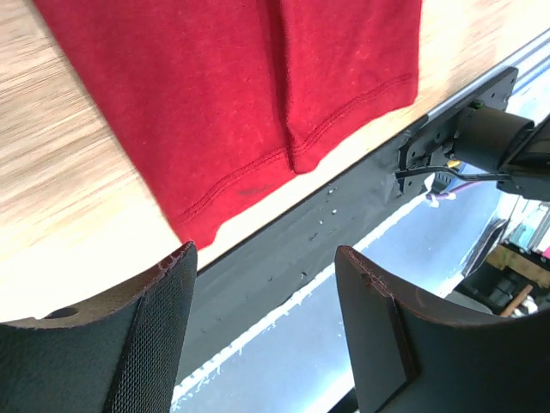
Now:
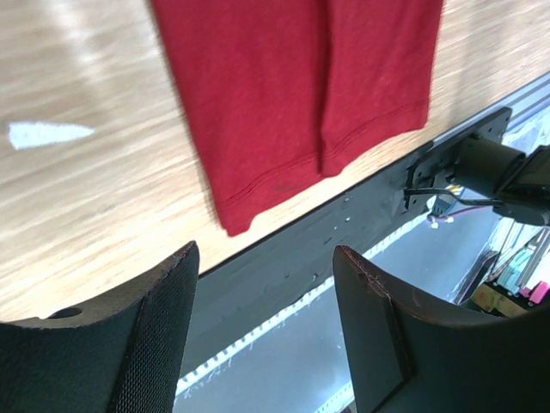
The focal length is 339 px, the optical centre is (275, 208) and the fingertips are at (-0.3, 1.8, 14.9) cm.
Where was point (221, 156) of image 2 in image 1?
[163, 168]
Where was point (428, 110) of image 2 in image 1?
[418, 82]
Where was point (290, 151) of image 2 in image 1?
[252, 150]
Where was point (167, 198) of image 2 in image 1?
[109, 220]
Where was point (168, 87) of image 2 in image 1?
[78, 95]
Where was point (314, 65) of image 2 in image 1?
[268, 46]
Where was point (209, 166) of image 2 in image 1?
[151, 181]
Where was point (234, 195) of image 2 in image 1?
[188, 209]
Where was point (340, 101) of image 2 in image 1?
[307, 85]
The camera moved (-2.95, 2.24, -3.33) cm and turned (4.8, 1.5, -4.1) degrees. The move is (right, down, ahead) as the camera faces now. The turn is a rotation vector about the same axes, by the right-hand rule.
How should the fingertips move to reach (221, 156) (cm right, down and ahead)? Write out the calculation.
In image 1: (163, 168)
Lens distortion: small
With the camera's turn undone = (163, 168) rotated by (-4.8, -1.5, 4.1) degrees = (156, 188)
Shift in x = 156 − 221 = -65 px
Pixels from centre = 156 − 275 = -119 px
Depth = (focal length × move right − pixels from centre × move ahead) ÷ shift = (339 × (-2.95) − (-119) × (-3.33)) ÷ (-65) = (-1000.05 − 396.27) ÷ (-65) = -1396.32 ÷ (-65) = 21.5 cm
Right of the camera = (x − centre x) × depth ÷ focal length = (221 − 275) × 21.5 ÷ 339 = -3.4 cm
Down from the camera = (y − centre y) × depth ÷ focal length = (156 − 208) × 21.5 ÷ 339 = -3.3 cm
Offset = (right, down, depth) − fingertips = (-3.4, -3.3, 21.5) − (-0.3, 1.8, 14.9) = (-3.1, -5.1, 6.6) cm
If I closed now, would that point be between the fingertips? no
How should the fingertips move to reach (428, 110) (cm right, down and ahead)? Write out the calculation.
In image 1: (418, 82)
Lens distortion: small
With the camera's turn undone = (418, 82) rotated by (-4.8, -1.5, 4.1) degrees = (411, 124)
Shift in x = 411 − 428 = -17 px
Pixels from centre = 411 − 275 = 136 px
Depth = (focal length × move right − pixels from centre × move ahead) ÷ shift = (339 × (-2.95) − 136 × (-3.33)) ÷ (-17) = (-1000.05 − (-452.88)) ÷ (-17) = -547.17 ÷ (-17) = 32.2 cm
Right of the camera ≈ 14.7 cm
Down from the camera ≈ -9.4 cm
Offset = (right, down, depth) − fingertips = (14.7, -9.4, 32.2) − (-0.3, 1.8, 14.9) = (15.0, -11.2, 17.3) cm
If I closed now, would that point be between the fingertips? no
